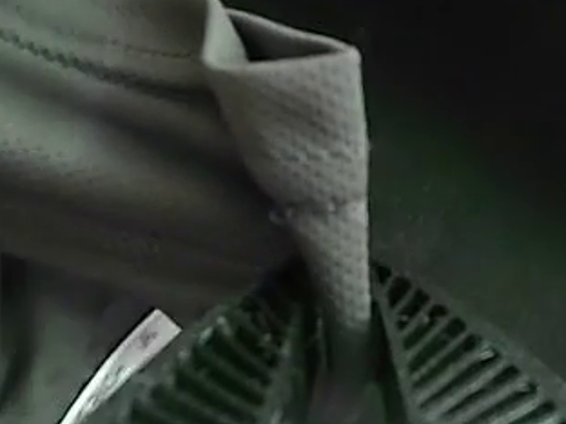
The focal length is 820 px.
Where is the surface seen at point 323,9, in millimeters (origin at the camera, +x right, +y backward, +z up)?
(14, -296, 74)

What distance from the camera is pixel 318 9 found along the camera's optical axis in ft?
0.97

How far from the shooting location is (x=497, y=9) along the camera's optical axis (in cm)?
32.2

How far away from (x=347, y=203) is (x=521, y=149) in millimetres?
225

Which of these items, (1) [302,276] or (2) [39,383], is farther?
(2) [39,383]

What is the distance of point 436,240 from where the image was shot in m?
0.30

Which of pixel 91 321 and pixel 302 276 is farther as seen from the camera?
pixel 91 321

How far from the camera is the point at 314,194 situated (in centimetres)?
11.3

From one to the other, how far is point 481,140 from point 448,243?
0.04m

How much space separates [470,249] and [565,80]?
86mm

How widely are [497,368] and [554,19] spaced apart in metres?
0.26

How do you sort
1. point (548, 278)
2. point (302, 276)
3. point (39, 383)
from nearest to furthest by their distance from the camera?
point (302, 276) < point (39, 383) < point (548, 278)

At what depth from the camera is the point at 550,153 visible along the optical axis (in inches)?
12.81

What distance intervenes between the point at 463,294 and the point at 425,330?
0.659 ft

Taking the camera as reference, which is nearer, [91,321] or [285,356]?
[285,356]

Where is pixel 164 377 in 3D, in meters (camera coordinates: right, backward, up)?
(-0.014, -0.104, -0.020)

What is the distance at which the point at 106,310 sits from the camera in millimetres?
261

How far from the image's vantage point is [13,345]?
25.5 centimetres

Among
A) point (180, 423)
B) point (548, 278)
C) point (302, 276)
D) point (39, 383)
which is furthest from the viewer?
point (548, 278)

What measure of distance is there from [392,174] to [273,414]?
20.8cm

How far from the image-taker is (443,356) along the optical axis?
0.11 metres

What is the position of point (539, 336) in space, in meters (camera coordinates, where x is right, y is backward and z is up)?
(0.100, -0.317, -0.049)

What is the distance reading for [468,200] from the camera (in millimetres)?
311
